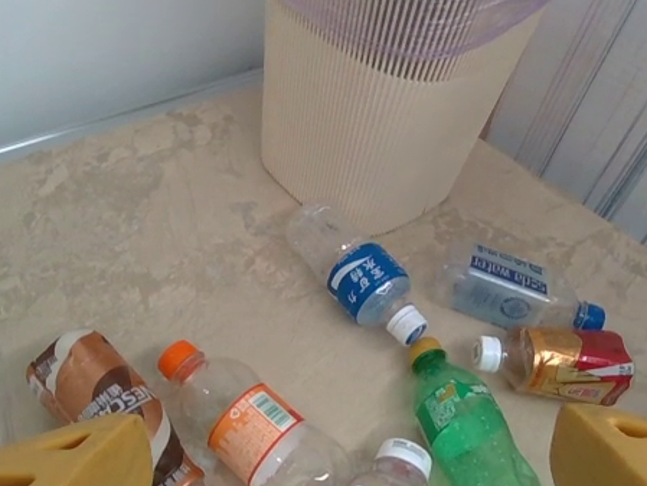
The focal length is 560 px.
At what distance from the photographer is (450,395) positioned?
1.389 ft

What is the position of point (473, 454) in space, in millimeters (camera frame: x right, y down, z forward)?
(107, 151, 400)

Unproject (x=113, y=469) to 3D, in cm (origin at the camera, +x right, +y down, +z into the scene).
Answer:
(-3.1, 3.3, 8.4)

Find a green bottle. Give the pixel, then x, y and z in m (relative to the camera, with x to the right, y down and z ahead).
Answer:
[477, 440], at (0.111, 0.142, 0.404)

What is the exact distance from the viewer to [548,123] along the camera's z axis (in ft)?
2.592

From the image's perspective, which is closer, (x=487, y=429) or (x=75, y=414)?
(x=75, y=414)

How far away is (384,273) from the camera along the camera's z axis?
49.0cm

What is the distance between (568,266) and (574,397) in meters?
0.198

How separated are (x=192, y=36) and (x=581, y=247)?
0.592 metres

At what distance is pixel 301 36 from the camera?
1.613 ft

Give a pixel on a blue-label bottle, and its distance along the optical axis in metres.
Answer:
[362,274], 0.491 metres

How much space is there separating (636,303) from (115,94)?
2.302 feet

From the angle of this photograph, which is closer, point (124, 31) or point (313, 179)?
point (313, 179)

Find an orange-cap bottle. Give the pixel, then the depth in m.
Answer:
[247,426], 0.378 m

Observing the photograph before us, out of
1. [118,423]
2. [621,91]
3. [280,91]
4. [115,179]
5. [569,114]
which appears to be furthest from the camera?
[569,114]

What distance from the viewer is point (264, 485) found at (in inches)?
14.83

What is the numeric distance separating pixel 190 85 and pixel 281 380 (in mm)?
539

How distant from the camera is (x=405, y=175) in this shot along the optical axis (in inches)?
21.69

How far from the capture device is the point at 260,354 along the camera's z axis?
486 millimetres

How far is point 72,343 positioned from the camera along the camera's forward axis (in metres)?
0.390
